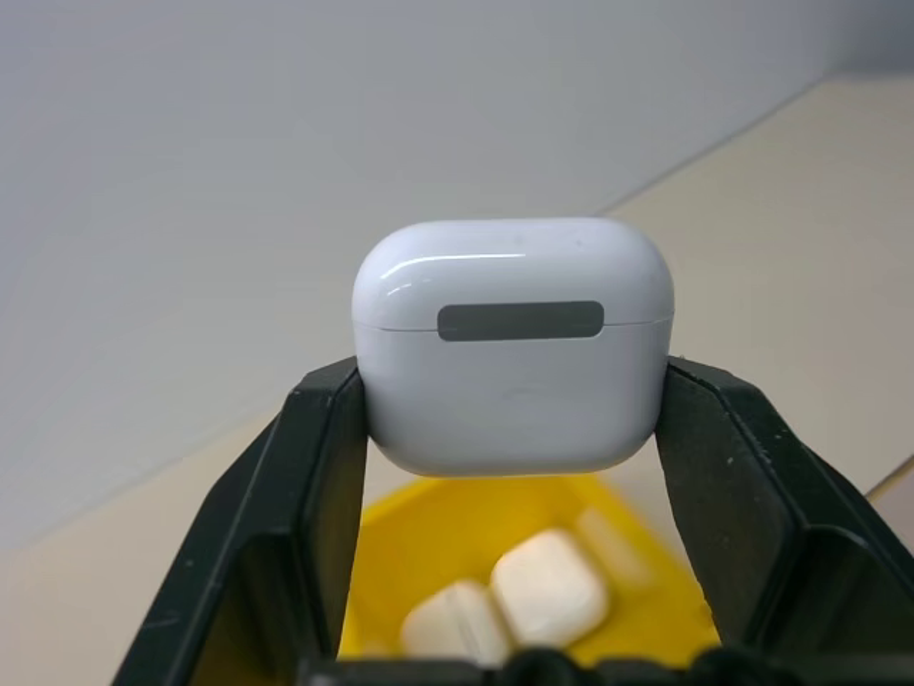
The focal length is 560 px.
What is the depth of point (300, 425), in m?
0.072
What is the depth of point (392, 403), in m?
0.089
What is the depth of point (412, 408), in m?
0.088
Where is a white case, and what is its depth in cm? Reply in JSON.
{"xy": [511, 336], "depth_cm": 8.4}
